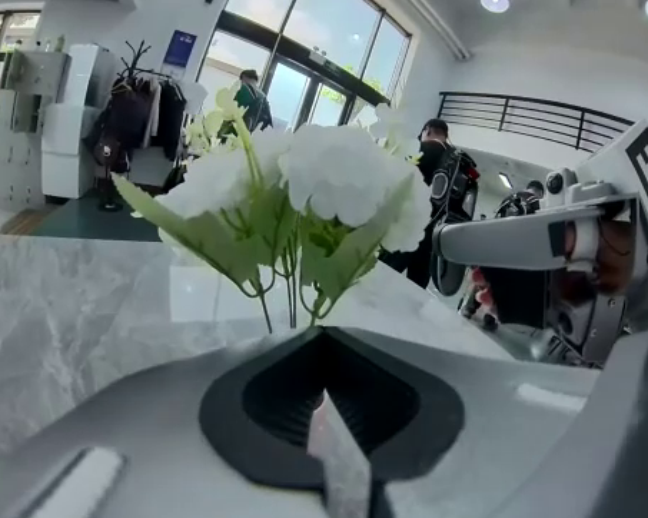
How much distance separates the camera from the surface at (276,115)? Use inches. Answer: 112.4
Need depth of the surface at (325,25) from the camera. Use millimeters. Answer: 2232
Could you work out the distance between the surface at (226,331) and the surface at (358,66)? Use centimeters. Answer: 434.5
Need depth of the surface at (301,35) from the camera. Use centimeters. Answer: 220.8
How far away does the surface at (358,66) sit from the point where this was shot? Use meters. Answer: 2.848
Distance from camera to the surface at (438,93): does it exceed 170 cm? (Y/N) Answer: Y
